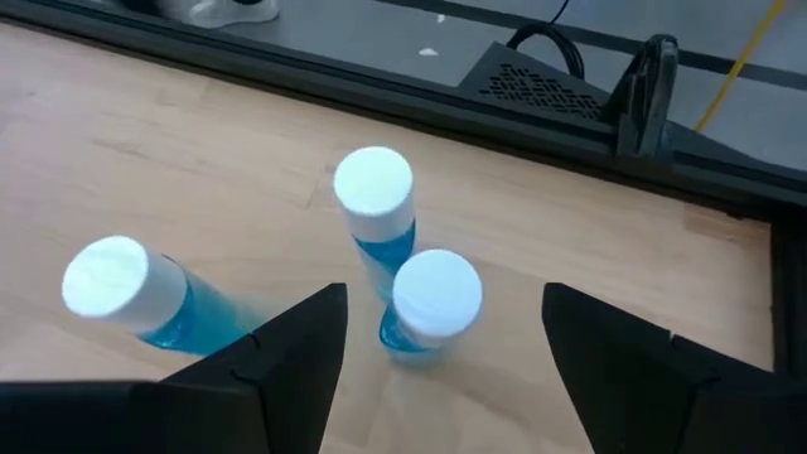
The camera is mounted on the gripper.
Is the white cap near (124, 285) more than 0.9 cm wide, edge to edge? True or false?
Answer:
True.
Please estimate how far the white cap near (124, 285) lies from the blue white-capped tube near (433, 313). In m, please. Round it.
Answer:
Approx. 0.08 m.
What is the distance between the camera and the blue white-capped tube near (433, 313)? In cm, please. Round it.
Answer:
Approx. 10 cm.
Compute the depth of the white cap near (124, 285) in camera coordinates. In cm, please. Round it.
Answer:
Approx. 10 cm.
